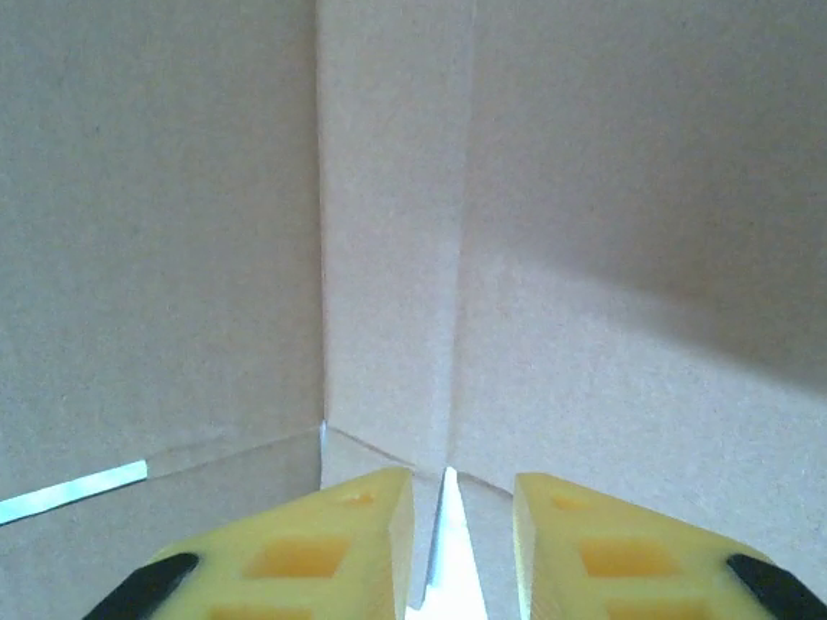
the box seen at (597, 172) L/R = right
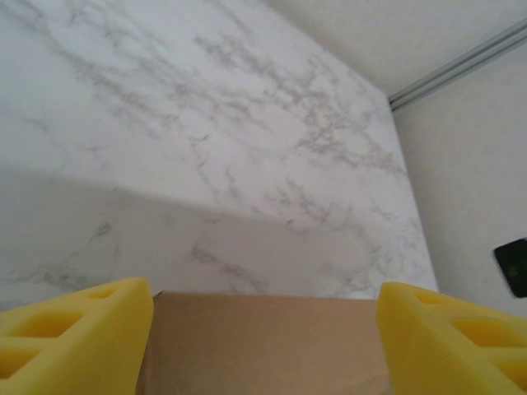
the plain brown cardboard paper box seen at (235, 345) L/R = left
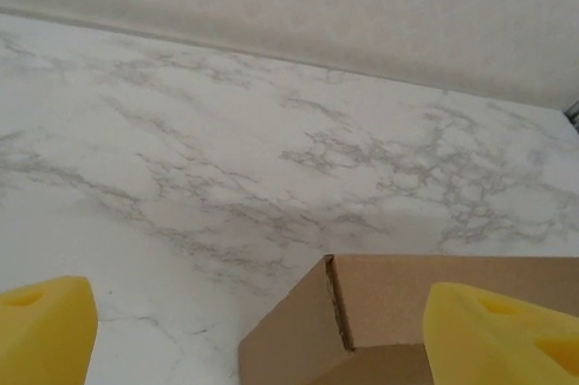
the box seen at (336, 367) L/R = right
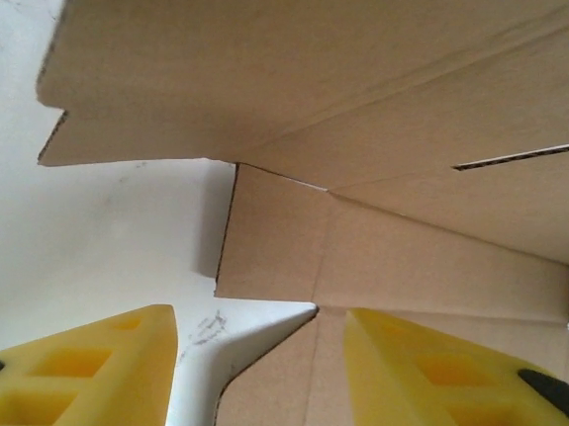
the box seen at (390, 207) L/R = right
